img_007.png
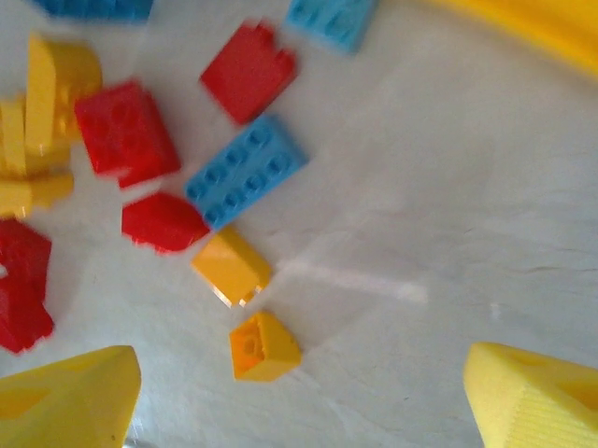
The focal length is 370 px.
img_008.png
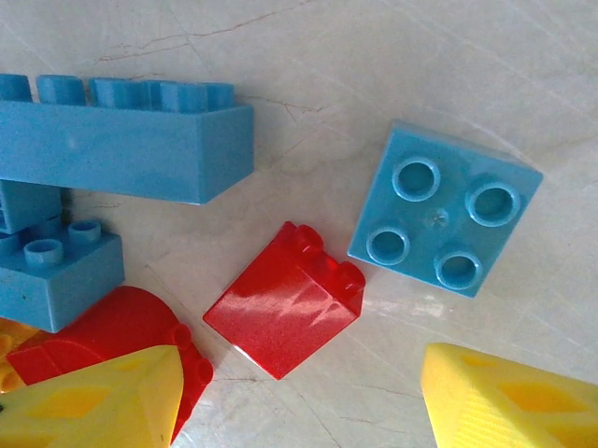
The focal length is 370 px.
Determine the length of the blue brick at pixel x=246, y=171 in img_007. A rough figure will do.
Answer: 65 mm
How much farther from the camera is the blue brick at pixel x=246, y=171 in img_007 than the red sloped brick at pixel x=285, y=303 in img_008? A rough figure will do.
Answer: 83 mm
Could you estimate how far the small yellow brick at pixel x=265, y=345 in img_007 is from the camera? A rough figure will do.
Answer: 216 mm
